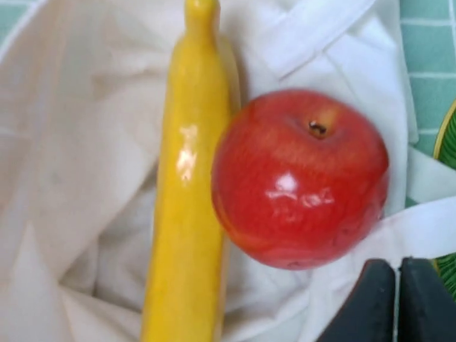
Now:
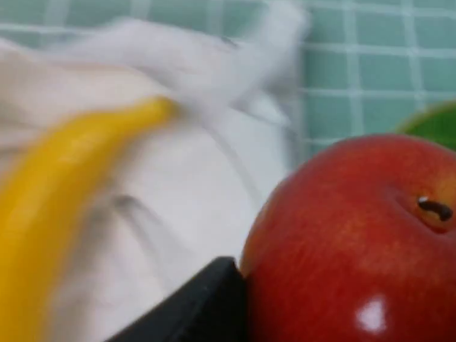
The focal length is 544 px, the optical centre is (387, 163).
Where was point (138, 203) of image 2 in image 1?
hidden
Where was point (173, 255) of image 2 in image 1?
hidden
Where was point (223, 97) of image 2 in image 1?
[338, 22]
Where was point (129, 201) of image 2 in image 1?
hidden
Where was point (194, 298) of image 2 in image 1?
on the gripper
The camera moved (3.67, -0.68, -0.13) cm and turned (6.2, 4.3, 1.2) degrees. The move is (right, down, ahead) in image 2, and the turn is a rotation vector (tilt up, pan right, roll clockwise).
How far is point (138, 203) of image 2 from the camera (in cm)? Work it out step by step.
In image 1: hidden, so can't triangulate
Estimated depth ≈ 28.0 cm
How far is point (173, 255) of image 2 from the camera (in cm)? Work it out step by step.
In image 1: hidden, so can't triangulate
Estimated depth ≈ 27.6 cm
